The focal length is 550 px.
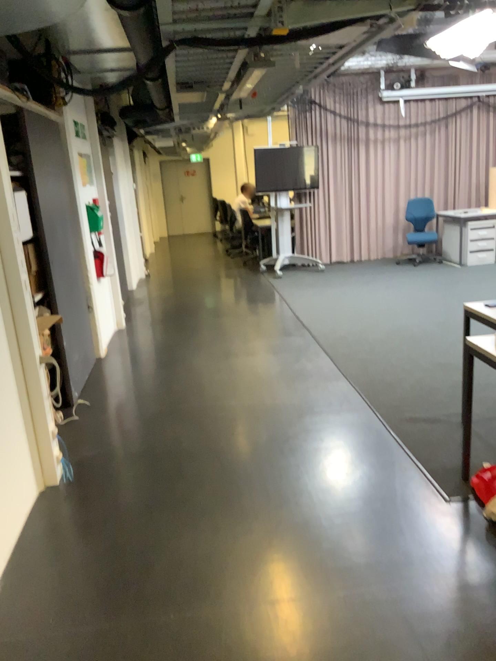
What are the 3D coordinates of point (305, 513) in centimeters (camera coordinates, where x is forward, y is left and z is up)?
(261, -27, -90)

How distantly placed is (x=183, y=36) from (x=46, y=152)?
7.02ft

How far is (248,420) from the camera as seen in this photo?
3.64 meters

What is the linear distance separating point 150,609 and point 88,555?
0.47 metres

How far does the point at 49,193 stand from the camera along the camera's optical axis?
4.02 metres

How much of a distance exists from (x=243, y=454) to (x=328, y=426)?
0.62m

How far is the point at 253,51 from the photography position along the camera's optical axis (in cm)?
240

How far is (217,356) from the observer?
16.3 ft

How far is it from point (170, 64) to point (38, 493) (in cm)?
230

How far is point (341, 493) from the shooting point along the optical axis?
2754mm

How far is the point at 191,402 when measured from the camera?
4.00 meters

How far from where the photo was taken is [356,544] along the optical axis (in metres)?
2.37

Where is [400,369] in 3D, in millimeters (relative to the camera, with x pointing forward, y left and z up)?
(4324, -1199, -359)

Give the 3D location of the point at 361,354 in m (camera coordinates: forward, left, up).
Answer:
(4.77, -0.99, -0.26)

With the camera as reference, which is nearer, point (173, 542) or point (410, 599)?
point (410, 599)

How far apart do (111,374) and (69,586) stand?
2.55 m

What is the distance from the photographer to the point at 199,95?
384cm

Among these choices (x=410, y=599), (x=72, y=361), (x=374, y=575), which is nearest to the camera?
(x=410, y=599)

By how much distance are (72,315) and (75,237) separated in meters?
0.67

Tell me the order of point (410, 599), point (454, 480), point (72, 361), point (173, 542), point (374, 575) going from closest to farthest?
point (410, 599) < point (374, 575) < point (173, 542) < point (454, 480) < point (72, 361)

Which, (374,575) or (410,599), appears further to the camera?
(374,575)

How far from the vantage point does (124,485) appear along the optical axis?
9.71 feet

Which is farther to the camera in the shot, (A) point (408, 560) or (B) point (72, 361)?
(B) point (72, 361)
